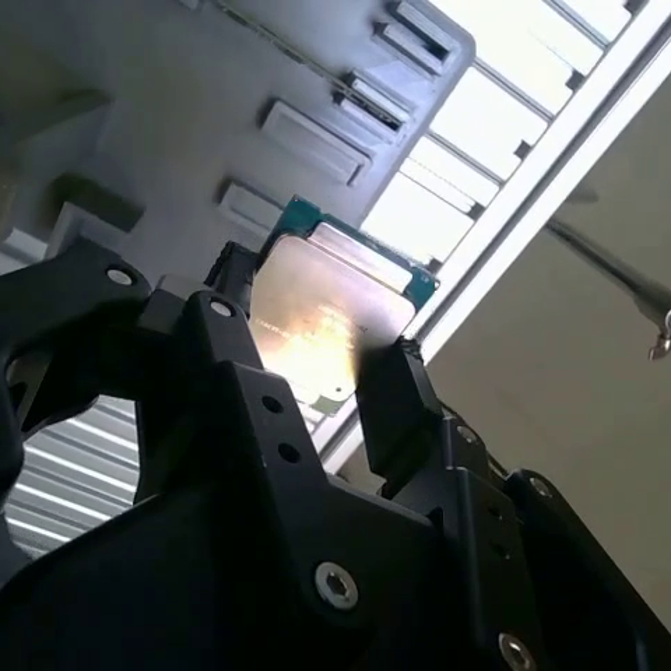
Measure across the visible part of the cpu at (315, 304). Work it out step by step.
Physical size ≈ 3.6 cm
Endpoints: (260, 260), (369, 347)
Apparent size = √((369 − 260)² + (347 − 260)²) = 139 px
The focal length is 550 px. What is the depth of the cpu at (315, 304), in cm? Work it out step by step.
Distance from the camera = focal length × physical size ÷ apparent size = 550 × 3.6 ÷ 139 = 14.2 cm
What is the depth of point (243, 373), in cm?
8.8
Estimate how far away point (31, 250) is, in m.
0.319
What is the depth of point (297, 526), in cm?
6.6
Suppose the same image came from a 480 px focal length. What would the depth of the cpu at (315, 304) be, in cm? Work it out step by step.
Distance from the camera = focal length × physical size ÷ apparent size = 480 × 3.6 ÷ 139 = 12.4 cm
